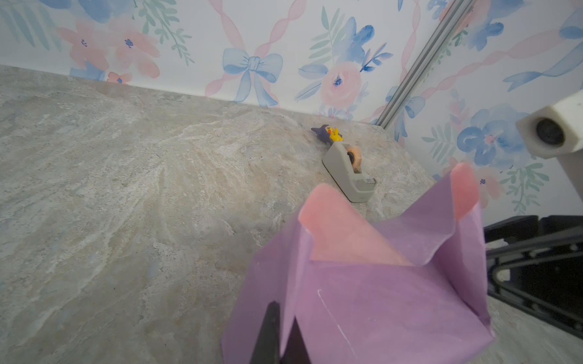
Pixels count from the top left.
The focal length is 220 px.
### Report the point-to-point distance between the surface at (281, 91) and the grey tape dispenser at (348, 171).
0.300 m.

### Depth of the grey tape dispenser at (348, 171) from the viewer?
0.419 m.

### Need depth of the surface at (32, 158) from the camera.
0.242 m.

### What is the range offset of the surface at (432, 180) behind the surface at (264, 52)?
0.108 m.

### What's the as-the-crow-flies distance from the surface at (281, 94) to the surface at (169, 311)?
0.526 m.

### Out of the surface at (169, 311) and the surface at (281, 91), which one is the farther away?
The surface at (281, 91).

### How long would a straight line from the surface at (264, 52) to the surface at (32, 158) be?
0.440 m.

